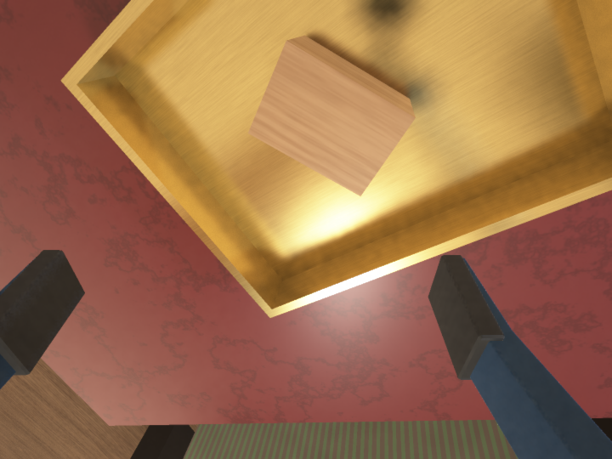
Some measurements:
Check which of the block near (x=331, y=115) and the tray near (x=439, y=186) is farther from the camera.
The tray is farther.
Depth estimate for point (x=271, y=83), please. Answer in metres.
The camera is 0.165 metres from point (x=271, y=83).
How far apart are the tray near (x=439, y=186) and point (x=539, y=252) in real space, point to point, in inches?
I get 3.4 inches.
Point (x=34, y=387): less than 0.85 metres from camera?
No.
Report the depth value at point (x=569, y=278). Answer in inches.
That's 9.5 inches.
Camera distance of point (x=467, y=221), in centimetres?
Close to 20.7 centimetres.
